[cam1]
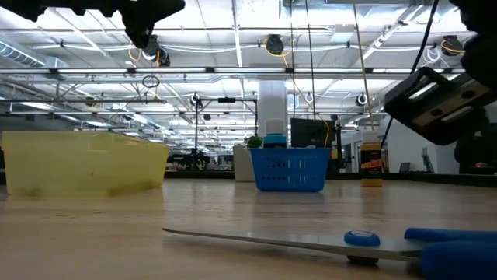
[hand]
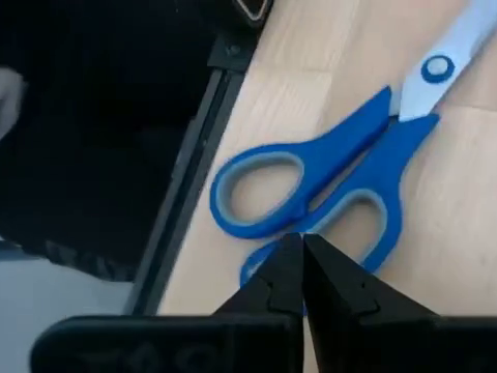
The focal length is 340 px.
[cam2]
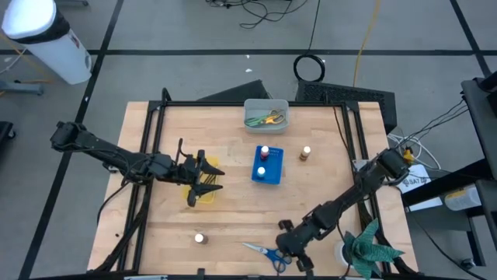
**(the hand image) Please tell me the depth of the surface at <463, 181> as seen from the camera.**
11.6 cm

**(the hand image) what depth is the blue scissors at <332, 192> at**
13.2 cm

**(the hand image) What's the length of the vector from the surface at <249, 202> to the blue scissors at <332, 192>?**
3.8 cm

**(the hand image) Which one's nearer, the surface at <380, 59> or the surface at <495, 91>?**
the surface at <495, 91>

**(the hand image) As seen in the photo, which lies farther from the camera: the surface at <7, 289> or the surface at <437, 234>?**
the surface at <7, 289>

